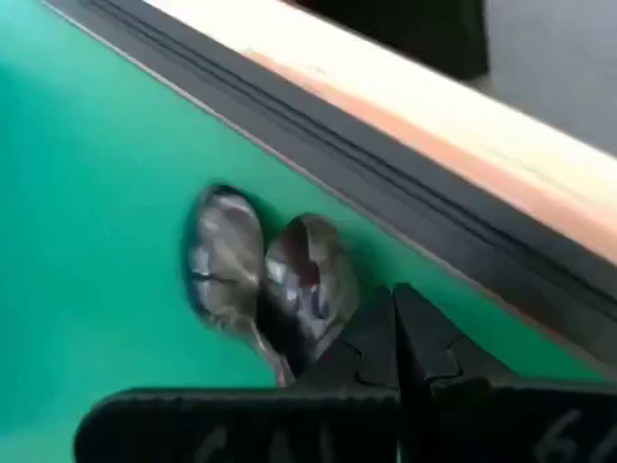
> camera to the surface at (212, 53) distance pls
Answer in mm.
About 145 millimetres.
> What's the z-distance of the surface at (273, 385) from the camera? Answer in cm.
Looks like 13.1 centimetres.
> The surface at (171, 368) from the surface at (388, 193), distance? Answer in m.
~0.098 metres
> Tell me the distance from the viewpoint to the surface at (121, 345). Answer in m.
The camera is 0.161 metres from the surface at (121, 345).
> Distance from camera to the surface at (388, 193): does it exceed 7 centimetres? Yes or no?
yes
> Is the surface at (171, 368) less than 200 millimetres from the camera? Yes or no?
yes
